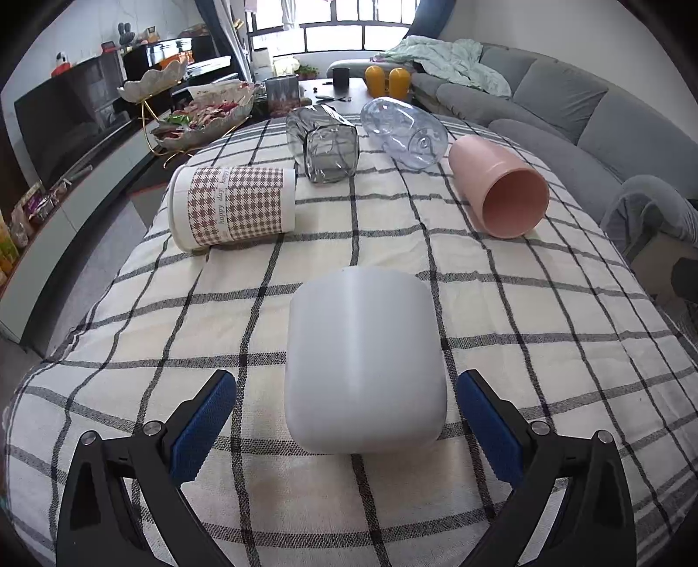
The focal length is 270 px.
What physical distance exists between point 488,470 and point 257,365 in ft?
0.474

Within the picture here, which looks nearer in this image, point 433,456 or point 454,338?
point 433,456

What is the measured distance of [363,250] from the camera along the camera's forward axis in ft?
0.664

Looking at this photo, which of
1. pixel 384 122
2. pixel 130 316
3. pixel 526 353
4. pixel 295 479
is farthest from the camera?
pixel 384 122

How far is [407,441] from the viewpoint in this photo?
0.086m

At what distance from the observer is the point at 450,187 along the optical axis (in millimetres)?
260

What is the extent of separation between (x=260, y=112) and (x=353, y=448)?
3.035 feet

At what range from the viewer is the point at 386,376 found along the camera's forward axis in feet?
0.287

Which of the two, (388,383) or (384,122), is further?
(384,122)

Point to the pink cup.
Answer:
(500, 189)

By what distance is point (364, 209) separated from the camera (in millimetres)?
233

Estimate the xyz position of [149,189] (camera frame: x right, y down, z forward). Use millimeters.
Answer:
(-485, -263, 493)

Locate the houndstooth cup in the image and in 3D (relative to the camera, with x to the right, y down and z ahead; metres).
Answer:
[233, 207], at (-0.079, -0.062, 0.169)

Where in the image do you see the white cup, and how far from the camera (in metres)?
(364, 362), 0.090 metres

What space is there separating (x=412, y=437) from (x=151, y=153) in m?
2.264

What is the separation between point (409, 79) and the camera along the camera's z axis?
3.011 ft

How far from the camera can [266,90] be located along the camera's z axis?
0.588 m

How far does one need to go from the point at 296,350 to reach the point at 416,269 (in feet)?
0.392

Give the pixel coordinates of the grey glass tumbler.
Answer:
[325, 145]

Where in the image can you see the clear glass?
[403,130]

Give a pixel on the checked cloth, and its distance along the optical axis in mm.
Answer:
(501, 314), 165 mm

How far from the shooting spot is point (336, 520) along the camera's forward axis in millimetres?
95

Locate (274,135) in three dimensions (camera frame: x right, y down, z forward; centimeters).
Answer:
(-11.1, -25.0, 35.5)
